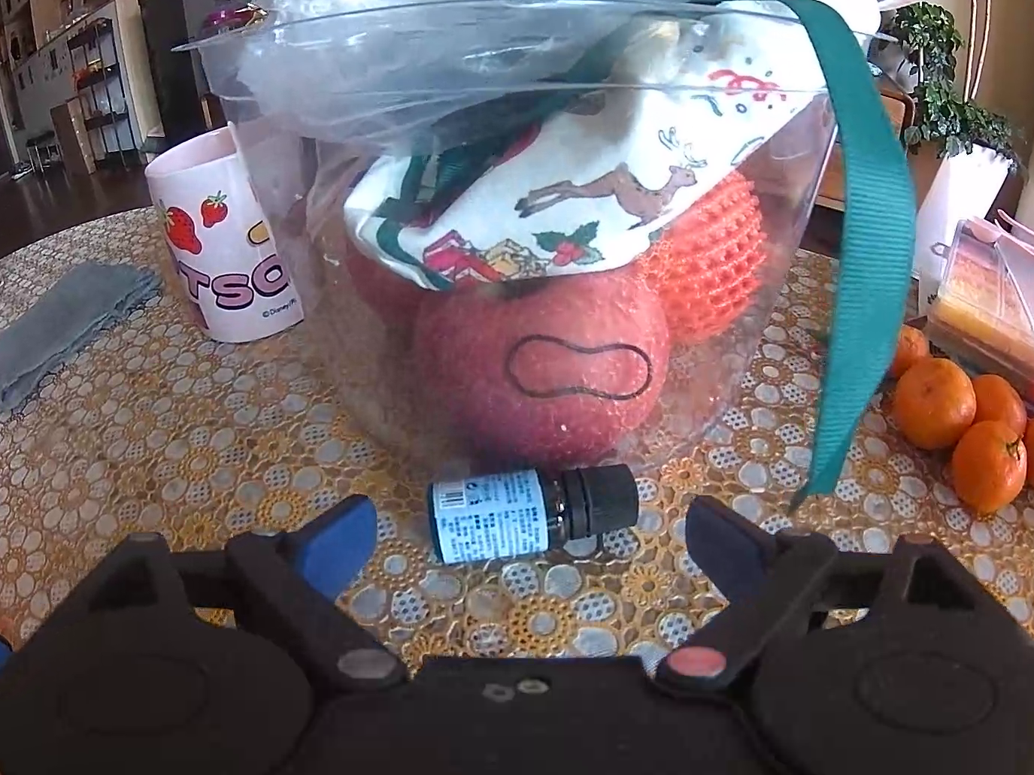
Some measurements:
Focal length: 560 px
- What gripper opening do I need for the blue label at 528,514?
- 3.0 cm
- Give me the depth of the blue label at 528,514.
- 15.0 cm
